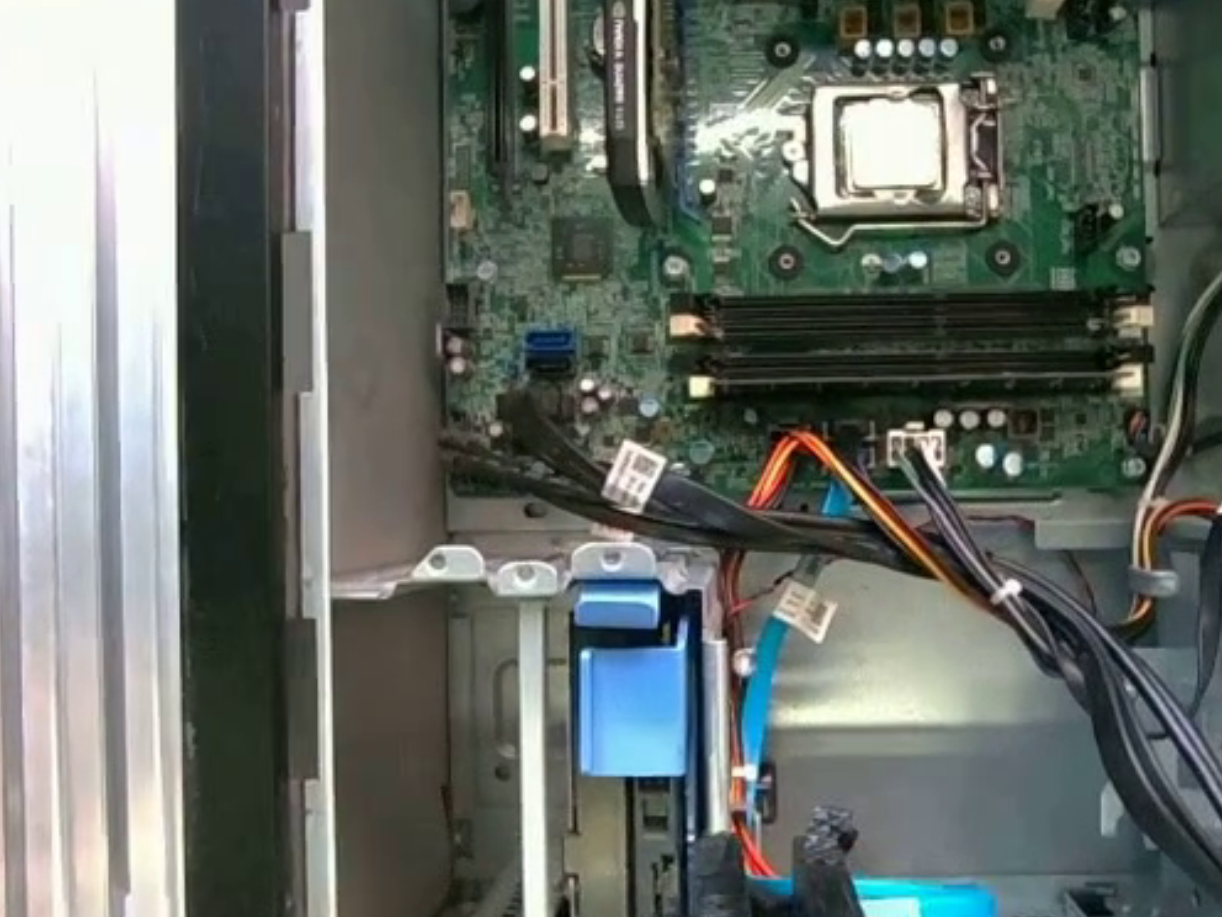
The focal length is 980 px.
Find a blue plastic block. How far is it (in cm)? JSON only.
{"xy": [631, 691], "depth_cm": 19.9}
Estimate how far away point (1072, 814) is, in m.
0.351
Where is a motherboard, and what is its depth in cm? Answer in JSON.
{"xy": [792, 149], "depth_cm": 33.7}
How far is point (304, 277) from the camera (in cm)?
19.1
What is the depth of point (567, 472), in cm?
28.2
